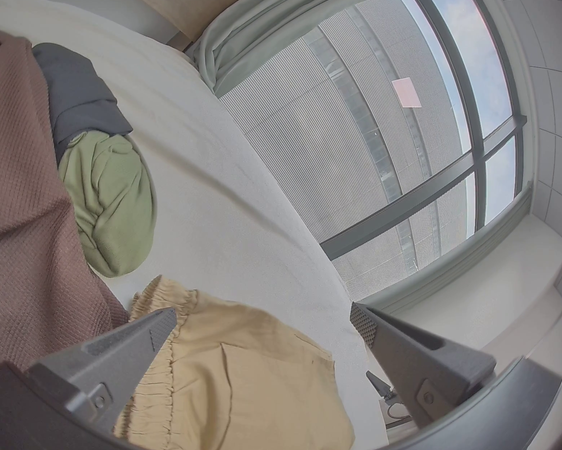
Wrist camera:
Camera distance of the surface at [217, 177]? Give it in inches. 14.2 inches
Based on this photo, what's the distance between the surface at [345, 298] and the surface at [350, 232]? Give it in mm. 503 millimeters
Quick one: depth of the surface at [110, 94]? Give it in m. 0.122 meters
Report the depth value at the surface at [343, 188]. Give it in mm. 1278 millimeters
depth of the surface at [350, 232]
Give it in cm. 143.0 centimeters
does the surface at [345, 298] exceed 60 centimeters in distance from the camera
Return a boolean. true
